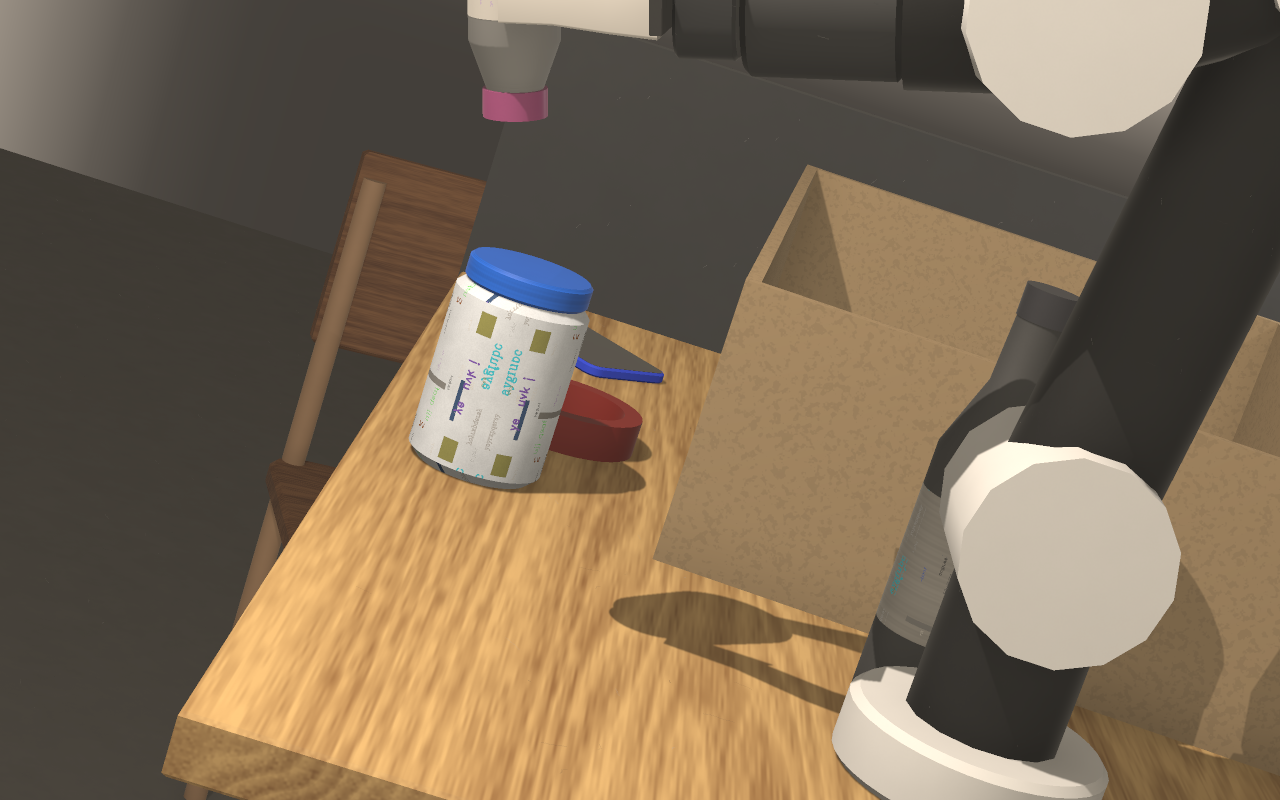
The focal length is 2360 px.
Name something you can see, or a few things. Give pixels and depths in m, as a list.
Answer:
- bottle (511, 63): 1.061 m

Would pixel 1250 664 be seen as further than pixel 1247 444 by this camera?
No

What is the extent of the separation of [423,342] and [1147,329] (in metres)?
0.713

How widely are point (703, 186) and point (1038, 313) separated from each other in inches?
35.05

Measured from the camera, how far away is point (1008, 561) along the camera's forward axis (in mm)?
1063

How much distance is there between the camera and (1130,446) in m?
1.065

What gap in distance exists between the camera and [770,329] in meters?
1.309

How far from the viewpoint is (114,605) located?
3.471 m

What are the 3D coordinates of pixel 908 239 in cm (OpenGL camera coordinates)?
(21.4, 12.8, -188.2)

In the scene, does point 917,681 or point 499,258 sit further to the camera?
point 499,258

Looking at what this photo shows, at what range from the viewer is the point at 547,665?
1.132 metres

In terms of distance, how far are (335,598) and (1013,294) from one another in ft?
2.920

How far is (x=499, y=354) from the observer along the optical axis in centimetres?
135.1

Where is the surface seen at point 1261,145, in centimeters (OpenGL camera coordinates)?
(27.2, 11.1, -103.2)

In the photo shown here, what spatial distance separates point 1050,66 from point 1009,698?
30.0cm

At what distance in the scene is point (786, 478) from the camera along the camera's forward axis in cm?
132.6

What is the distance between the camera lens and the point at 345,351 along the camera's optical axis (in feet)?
17.241

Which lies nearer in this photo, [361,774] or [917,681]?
[361,774]
